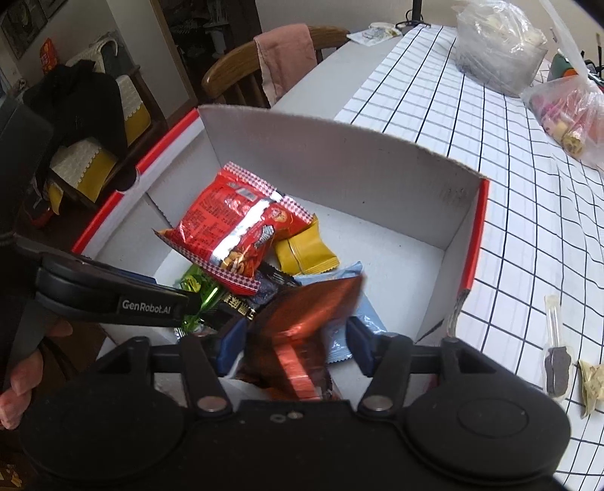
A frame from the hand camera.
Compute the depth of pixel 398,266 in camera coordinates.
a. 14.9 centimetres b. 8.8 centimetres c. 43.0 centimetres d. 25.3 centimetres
d. 25.3 centimetres
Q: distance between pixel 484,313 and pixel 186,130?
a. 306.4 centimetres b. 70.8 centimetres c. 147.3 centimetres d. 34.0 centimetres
d. 34.0 centimetres
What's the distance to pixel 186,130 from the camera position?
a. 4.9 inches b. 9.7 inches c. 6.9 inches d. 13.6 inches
b. 9.7 inches
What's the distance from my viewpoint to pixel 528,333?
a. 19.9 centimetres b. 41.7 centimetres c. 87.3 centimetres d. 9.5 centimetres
a. 19.9 centimetres
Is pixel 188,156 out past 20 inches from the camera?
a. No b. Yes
a. No
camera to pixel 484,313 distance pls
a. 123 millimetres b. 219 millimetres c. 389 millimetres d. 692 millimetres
b. 219 millimetres
